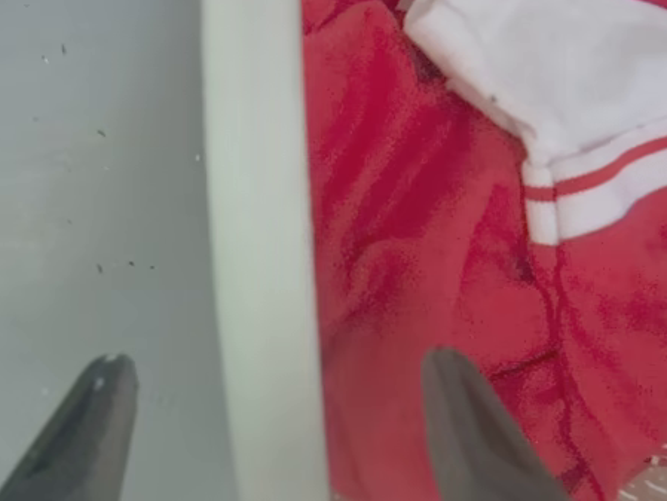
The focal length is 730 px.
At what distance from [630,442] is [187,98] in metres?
0.161

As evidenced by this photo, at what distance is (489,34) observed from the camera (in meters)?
0.200

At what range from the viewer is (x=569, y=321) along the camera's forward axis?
0.197 m

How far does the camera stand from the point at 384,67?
0.682 ft

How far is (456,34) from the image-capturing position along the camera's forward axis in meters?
0.202

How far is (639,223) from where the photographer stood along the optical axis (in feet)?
0.635

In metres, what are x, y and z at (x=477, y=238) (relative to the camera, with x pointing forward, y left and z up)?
(0.198, -0.038, 0.003)

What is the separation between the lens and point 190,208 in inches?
8.88

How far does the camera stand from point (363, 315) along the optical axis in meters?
0.203

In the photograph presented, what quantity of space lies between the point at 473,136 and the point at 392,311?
5.3cm

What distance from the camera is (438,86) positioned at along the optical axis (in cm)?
21.1

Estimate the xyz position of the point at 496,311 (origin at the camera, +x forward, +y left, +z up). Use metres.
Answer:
(0.197, -0.044, -0.017)

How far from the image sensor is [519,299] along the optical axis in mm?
198

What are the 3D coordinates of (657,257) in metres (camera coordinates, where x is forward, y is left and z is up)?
(0.195, -0.085, -0.002)
